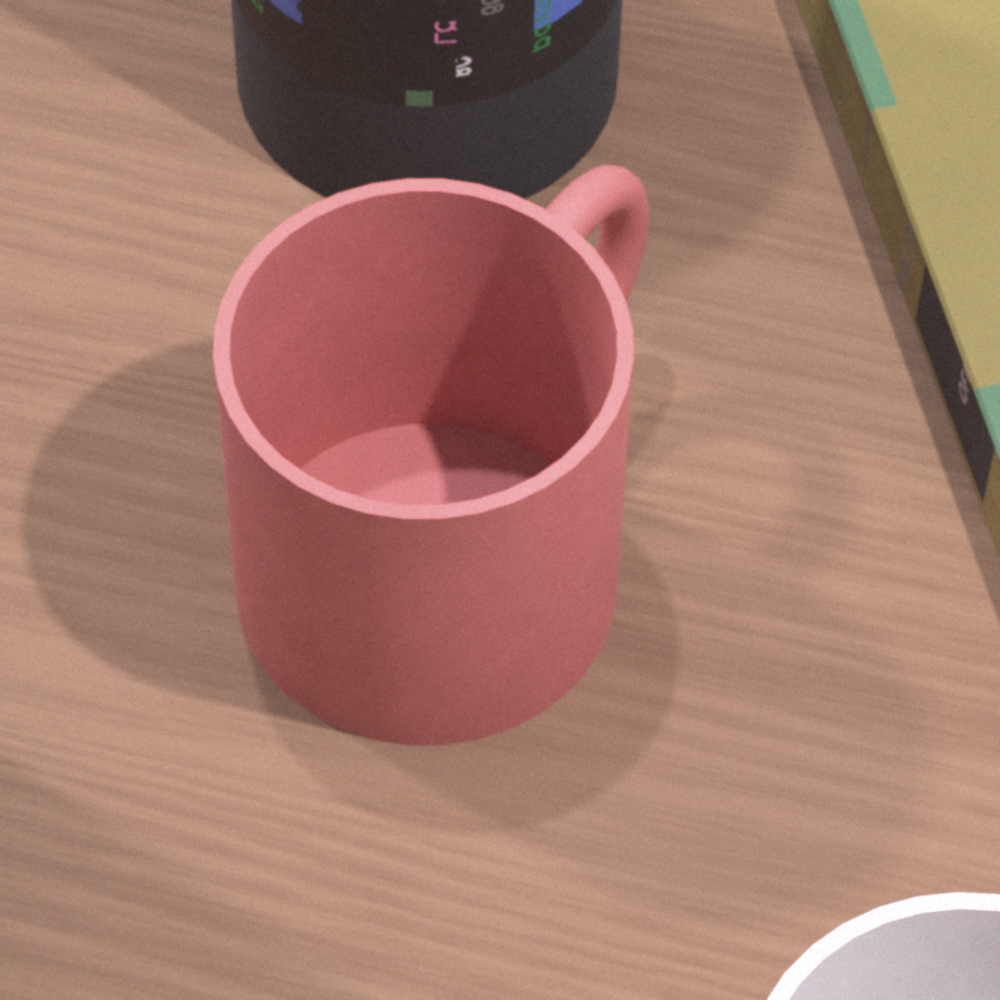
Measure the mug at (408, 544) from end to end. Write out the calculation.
Real span ≈ 11.5 cm
Edge pixels: (391, 742), (440, 179)
Span in the image = √((440 − 391)² + (742 − 179)²) = 565 px
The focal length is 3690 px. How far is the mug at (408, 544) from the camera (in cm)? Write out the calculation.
Distance = focal length × real span ÷ span in the image = 3690 × 11.5 ÷ 565 = 75.1 cm
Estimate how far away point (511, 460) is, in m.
0.785
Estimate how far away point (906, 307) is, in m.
0.814
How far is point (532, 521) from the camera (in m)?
0.692
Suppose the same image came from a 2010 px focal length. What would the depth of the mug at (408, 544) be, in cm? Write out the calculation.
Distance = focal length × real span ÷ span in the image = 2010 × 11.5 ÷ 565 = 40.9 cm
